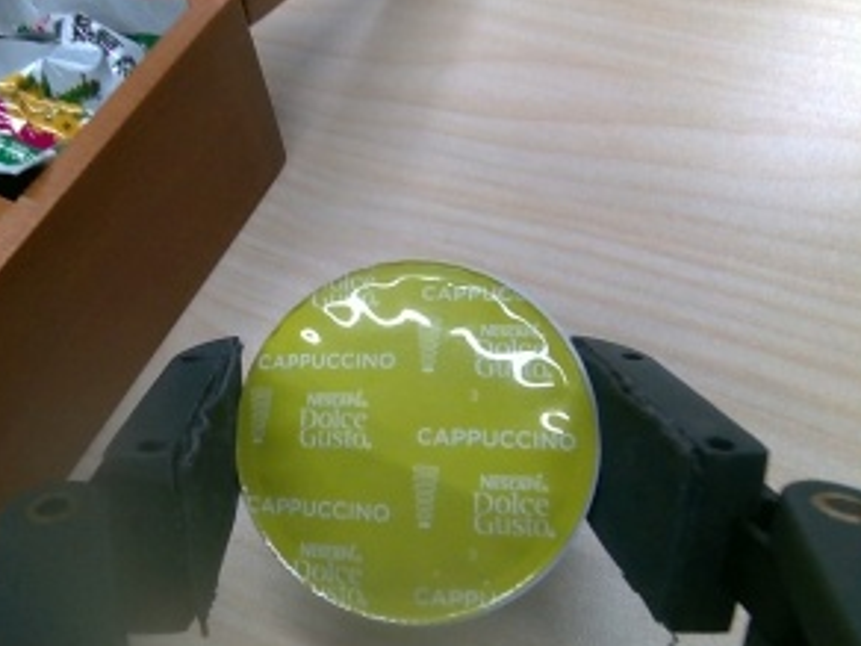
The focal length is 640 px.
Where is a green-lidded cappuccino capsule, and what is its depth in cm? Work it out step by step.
Pixel: (420, 446)
Opposite edges: (417, 264), (417, 623)
Size in the image = 623 - 264 = 359 px
Actual size ≈ 4.7 cm
Depth = focal length · actual size / size in the image = 640 · 4.7 / 359 = 8.4 cm
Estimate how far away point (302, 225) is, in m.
0.167
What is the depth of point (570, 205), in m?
0.159
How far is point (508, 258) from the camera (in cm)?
15.4
